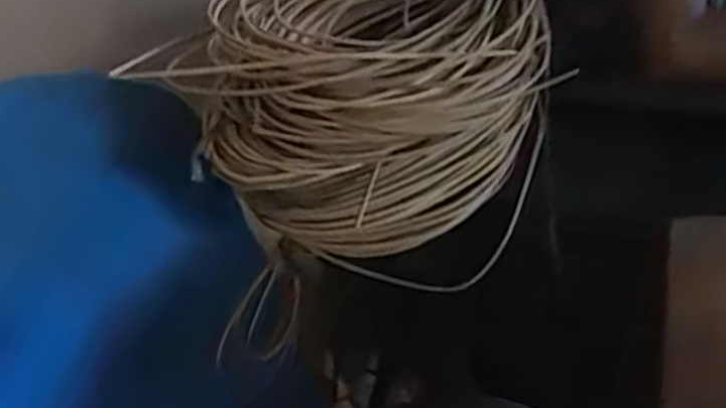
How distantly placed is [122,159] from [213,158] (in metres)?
0.287

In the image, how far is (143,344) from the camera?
3.262 ft

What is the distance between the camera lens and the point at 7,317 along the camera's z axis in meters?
0.985

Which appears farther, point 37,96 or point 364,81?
point 37,96

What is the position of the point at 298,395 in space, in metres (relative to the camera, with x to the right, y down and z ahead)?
(-0.091, 0.271, 1.119)

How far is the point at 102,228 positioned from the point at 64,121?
13.4 centimetres

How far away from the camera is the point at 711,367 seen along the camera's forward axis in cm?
86.6

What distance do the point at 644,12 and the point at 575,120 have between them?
0.396ft

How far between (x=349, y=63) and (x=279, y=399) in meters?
0.637

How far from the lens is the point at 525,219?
776 millimetres

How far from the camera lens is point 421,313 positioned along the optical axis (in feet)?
3.138

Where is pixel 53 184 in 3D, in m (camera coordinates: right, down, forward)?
(-0.369, -0.023, 0.916)

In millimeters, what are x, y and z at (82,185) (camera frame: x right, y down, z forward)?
(-332, -21, 910)

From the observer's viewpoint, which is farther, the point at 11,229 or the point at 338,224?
the point at 11,229

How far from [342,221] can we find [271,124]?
98mm

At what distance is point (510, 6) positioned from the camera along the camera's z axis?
0.675m

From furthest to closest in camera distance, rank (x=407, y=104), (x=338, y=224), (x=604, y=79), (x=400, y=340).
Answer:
(x=400, y=340)
(x=604, y=79)
(x=338, y=224)
(x=407, y=104)

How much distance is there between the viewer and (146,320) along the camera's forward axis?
980mm

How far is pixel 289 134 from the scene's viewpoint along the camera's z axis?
1.943ft

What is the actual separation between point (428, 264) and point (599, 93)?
234mm

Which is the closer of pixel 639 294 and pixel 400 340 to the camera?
pixel 639 294

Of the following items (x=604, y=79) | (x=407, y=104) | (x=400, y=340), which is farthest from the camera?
(x=400, y=340)

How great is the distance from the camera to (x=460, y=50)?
57.2cm
